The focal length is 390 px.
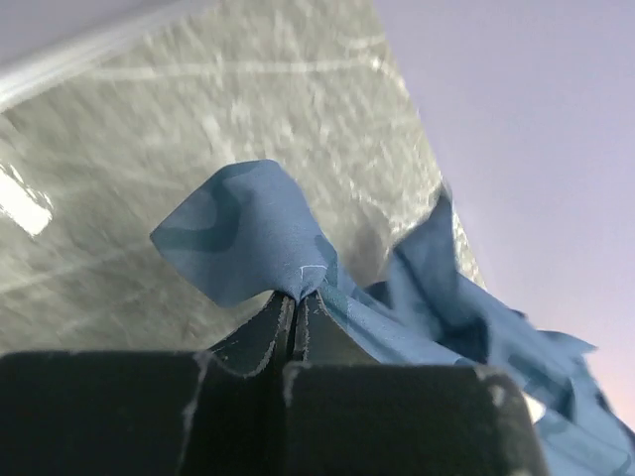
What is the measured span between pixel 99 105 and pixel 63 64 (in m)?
0.032

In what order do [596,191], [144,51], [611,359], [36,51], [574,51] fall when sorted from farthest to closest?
[611,359] > [596,191] > [574,51] > [144,51] > [36,51]

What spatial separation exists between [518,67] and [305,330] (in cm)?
49.0

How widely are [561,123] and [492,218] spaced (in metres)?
0.183

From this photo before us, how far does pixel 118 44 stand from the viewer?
0.287 metres

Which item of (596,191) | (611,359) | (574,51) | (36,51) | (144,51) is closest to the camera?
(36,51)

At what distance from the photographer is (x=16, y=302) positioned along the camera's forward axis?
24.3 cm

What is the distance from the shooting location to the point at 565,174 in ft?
1.659

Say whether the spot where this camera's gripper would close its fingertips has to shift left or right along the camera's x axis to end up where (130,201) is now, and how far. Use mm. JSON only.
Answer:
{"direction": "left", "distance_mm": 134}

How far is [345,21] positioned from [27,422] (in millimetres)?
514

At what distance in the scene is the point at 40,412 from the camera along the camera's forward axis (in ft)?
0.102

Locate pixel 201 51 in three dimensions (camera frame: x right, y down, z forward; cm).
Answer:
(-9.9, -16.4, 33.3)

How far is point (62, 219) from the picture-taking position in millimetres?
261

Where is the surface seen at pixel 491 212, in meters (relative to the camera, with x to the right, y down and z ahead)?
(0.277, -0.044, 0.609)

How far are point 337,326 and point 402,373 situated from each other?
0.065m

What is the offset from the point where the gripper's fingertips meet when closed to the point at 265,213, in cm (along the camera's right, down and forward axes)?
(-1.5, -2.9, 1.3)

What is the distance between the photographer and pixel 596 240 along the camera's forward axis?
0.541m

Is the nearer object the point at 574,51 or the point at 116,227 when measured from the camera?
the point at 116,227

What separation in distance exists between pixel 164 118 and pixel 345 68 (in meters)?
0.240

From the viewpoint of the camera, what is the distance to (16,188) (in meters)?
0.244

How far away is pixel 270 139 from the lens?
382 mm

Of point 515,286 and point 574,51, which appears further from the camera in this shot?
point 515,286

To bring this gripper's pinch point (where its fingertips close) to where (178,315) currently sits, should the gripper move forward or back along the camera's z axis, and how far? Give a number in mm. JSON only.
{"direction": "forward", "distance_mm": 166}

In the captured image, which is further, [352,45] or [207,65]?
[352,45]

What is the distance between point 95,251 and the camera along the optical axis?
10.82 inches

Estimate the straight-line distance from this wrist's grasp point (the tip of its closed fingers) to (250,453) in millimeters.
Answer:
91

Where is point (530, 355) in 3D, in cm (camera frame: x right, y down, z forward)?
(18.3, 9.8, 32.8)
